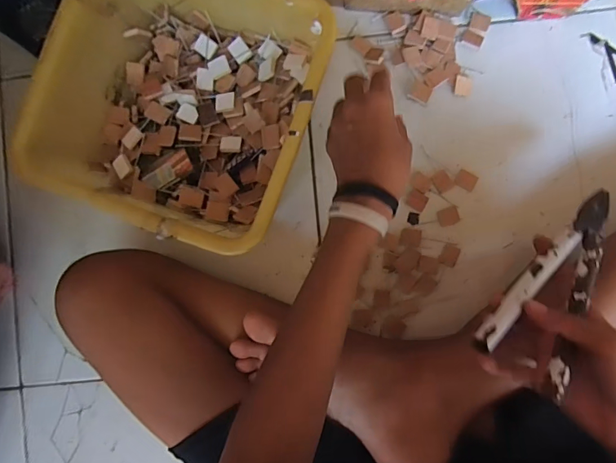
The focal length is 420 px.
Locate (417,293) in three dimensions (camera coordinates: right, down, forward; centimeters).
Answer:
(13.6, 7.7, 49.3)

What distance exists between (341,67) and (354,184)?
22.4 cm

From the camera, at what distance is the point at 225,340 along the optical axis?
44.4 cm

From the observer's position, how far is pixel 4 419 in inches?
22.26

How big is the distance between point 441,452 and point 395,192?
24.1cm

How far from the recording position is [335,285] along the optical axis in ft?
1.104

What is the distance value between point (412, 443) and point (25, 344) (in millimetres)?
502

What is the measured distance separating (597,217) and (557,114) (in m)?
0.189

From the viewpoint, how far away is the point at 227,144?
498 mm

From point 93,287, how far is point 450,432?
0.378 m

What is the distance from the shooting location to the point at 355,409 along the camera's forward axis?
1.261 ft

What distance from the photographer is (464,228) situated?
0.494 m

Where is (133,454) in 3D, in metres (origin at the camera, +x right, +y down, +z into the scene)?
(-0.218, 0.286, 0.544)

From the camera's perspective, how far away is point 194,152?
0.508m

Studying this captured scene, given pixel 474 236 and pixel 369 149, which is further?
pixel 474 236

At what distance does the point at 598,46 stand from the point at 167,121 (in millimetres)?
527

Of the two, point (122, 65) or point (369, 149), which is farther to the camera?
point (122, 65)

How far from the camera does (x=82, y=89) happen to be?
0.500 m

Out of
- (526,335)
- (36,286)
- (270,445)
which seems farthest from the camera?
(36,286)

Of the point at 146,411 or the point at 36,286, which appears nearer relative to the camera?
the point at 146,411

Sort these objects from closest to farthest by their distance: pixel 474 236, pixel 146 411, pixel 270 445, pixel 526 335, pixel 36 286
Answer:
pixel 270 445 < pixel 526 335 < pixel 146 411 < pixel 474 236 < pixel 36 286

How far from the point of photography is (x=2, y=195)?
23.50 inches

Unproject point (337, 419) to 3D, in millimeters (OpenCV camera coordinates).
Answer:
(32, 189, 404)
